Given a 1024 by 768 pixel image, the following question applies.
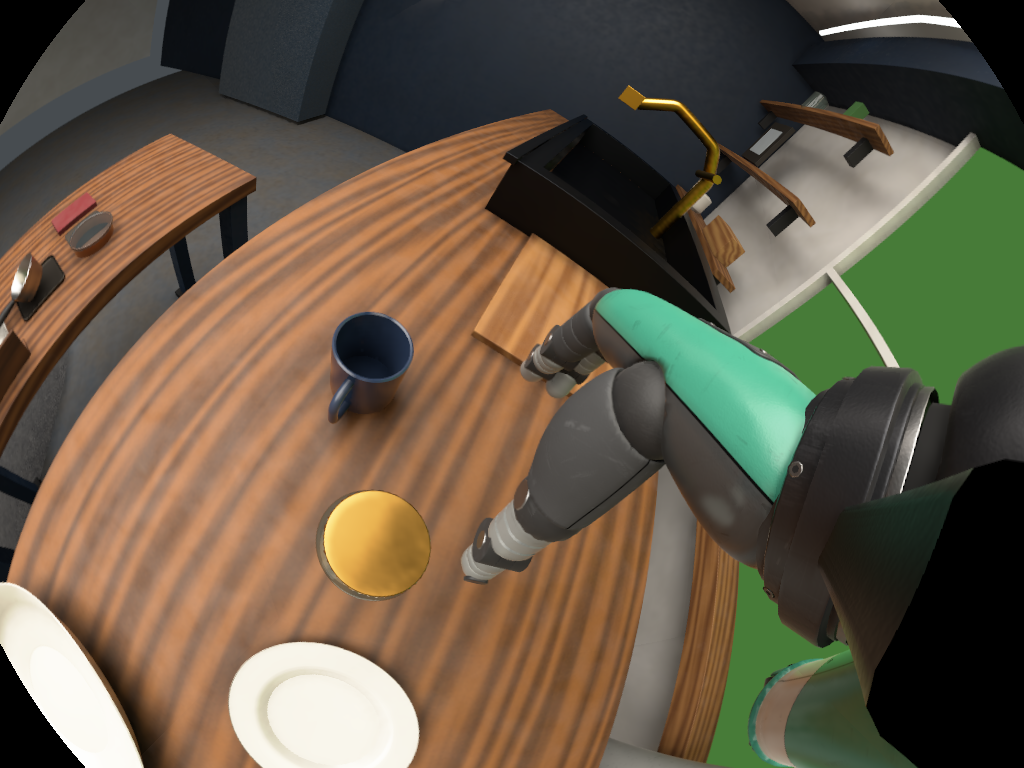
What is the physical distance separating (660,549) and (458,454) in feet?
3.936

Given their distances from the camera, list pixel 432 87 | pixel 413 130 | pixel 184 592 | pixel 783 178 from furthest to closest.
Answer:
1. pixel 413 130
2. pixel 432 87
3. pixel 783 178
4. pixel 184 592

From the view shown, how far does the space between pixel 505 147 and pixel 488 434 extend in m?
1.087

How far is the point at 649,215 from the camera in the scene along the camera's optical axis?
58.92 inches

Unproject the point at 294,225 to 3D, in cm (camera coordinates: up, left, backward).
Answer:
(26.8, 36.8, -46.2)

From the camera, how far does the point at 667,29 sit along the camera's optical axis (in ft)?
4.276

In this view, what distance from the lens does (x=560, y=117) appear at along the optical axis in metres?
1.912

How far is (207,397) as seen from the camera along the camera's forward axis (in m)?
0.294

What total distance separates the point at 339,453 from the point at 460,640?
0.841 ft

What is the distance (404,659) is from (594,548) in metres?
0.305

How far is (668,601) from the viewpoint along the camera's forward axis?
1022 mm

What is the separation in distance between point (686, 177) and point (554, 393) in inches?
111.05

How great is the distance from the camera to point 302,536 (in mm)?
292

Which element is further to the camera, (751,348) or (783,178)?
(783,178)

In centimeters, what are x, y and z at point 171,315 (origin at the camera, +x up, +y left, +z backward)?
(9.2, 45.6, -29.6)

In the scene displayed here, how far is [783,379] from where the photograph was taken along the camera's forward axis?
67 millimetres

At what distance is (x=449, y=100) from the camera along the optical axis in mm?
2155

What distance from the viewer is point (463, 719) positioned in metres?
0.259

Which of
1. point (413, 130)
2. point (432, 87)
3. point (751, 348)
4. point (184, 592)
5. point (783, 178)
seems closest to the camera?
point (751, 348)

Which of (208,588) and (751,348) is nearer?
(751,348)

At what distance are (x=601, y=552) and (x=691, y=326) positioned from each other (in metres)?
0.463

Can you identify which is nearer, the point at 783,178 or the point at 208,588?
the point at 208,588

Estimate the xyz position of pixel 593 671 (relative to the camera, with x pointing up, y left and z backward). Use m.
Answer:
(-0.401, -0.114, -0.356)
